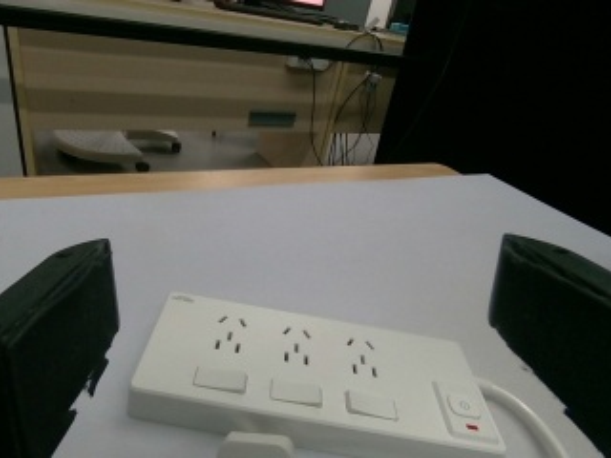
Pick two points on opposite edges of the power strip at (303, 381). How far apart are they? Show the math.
Actual size ≈ 20.8 cm
Edge pixels: (146, 353), (490, 415)
Size in the image = sqrt((490 - 146)^2 + (415 - 353)^2) = 350 px
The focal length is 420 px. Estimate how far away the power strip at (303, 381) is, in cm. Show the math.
Distance = focal length * actual size / size in the image = 420 * 20.8 / 350 = 25.0 cm
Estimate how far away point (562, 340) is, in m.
0.074
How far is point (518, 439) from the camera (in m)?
0.263
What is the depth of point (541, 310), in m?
0.078
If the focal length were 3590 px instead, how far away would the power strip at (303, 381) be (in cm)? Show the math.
Distance = focal length * actual size / size in the image = 3590 * 20.8 / 350 = 213.3 cm
